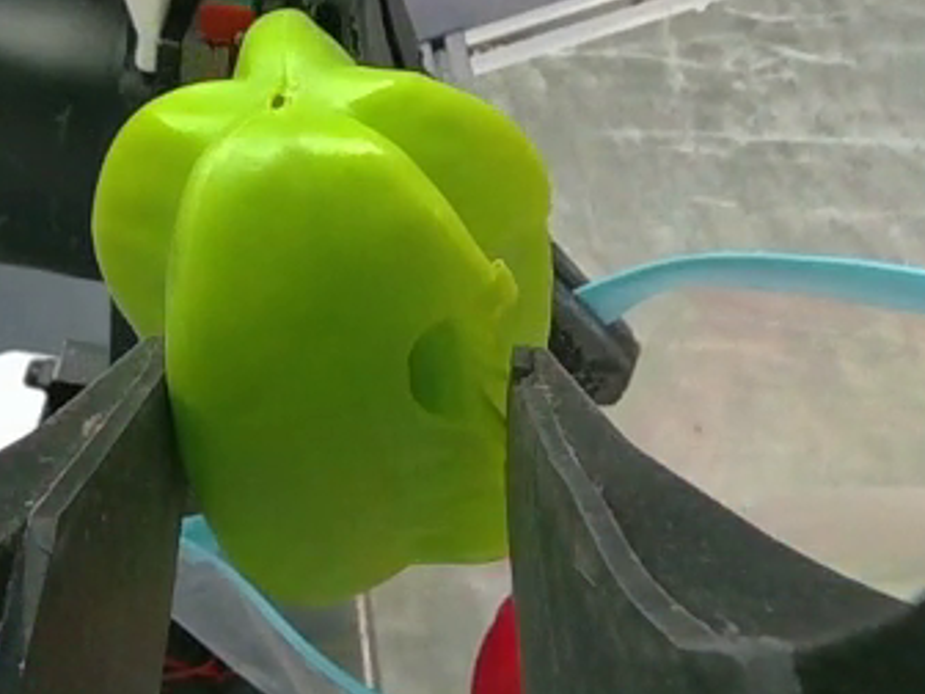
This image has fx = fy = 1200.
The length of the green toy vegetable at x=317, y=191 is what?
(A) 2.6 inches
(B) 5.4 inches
A
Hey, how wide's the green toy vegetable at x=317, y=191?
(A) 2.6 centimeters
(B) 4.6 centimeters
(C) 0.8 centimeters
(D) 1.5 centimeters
B
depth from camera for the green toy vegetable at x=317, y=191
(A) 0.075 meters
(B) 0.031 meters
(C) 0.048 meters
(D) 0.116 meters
D
